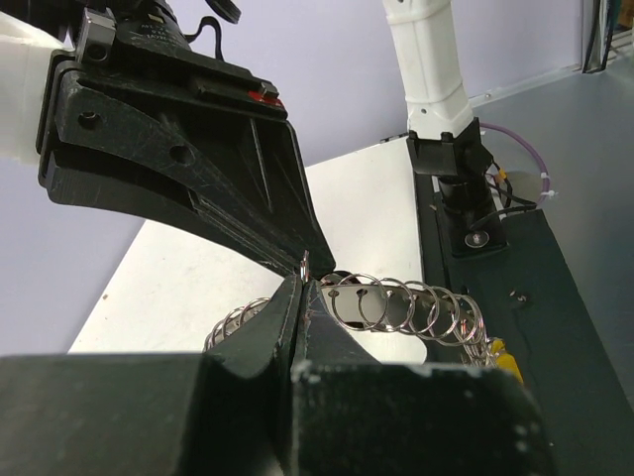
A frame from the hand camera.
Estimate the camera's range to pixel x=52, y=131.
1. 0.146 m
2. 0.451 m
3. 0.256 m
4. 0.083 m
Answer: 1. 0.146 m
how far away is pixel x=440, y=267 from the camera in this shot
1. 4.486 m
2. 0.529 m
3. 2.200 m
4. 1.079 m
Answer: 2. 0.529 m
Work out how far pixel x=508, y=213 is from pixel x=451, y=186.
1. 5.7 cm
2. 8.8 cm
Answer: 2. 8.8 cm
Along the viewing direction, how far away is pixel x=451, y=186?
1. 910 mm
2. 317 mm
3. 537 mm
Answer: 3. 537 mm
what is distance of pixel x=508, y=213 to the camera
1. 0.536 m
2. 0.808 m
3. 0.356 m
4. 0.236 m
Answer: 1. 0.536 m
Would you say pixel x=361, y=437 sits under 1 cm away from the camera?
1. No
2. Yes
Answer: 1. No
